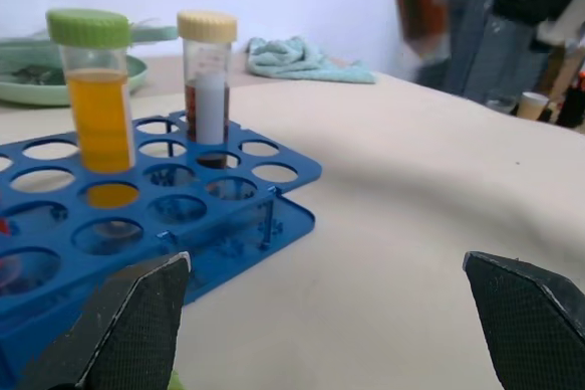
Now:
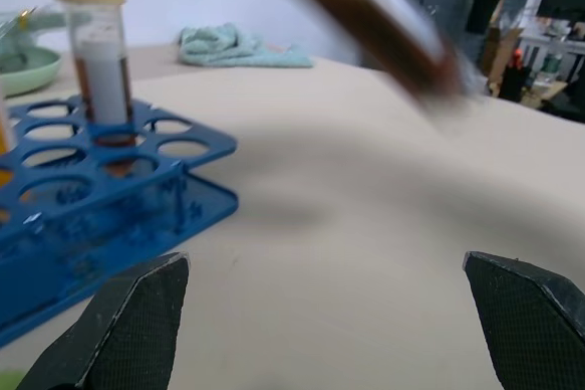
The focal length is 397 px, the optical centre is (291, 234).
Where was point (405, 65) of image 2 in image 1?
moved
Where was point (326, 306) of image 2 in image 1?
[401, 331]
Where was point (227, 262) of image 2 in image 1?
[309, 281]
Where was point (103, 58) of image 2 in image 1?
[211, 87]
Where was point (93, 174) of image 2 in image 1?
[205, 195]
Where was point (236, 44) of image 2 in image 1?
[303, 58]
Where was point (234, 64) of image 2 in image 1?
[299, 77]
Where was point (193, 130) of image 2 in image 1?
[281, 154]
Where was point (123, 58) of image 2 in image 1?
[227, 87]
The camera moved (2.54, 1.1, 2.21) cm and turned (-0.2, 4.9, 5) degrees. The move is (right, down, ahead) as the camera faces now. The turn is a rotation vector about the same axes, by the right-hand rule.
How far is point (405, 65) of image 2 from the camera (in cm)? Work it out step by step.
Same point in image 1: it moved, so can't triangulate
Depth ≈ 16.4 cm
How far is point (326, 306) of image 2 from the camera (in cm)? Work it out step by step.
Same point in image 1: (401, 331)
Lens distortion: small
Without the rotation = (401, 331) rotated by (0.2, -4.9, -5) degrees = (373, 319)
Disparity in x = 373 - 326 = 47 px
Pixels from centre = 373 - 291 = 82 px
Depth = (focal length × move right - pixels from centre × move ahead) / disparity = (397 × 2.54 - 82 × 2.21) / 47 = (1008.38 - 181.22) / 47 = 827.16 / 47 = 17.6 cm
